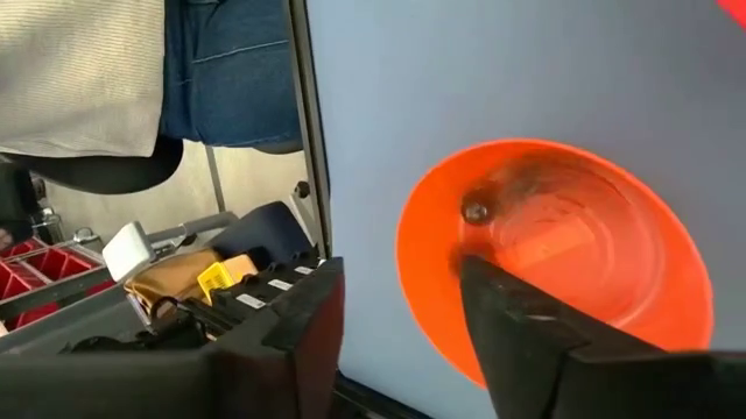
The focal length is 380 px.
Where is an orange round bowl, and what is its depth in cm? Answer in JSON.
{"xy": [581, 232], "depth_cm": 17.1}
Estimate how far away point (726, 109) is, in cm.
13.2
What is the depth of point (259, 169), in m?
1.665
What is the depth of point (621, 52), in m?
0.146
